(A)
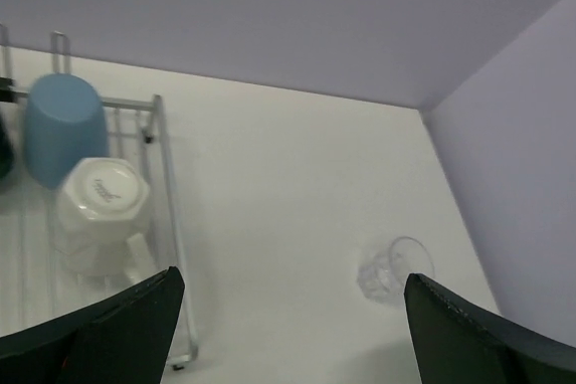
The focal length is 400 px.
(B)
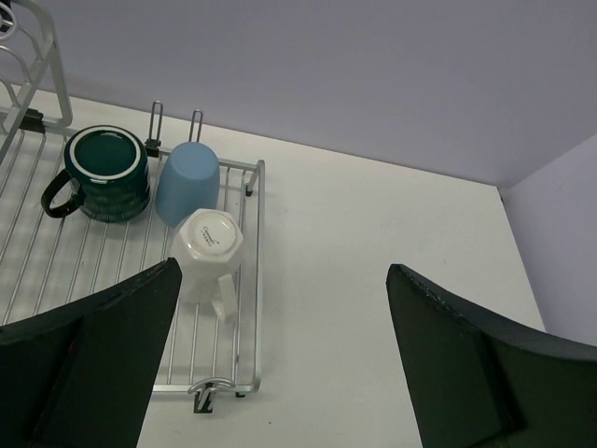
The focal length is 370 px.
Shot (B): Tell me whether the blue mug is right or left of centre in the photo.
left

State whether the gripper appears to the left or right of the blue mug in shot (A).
right

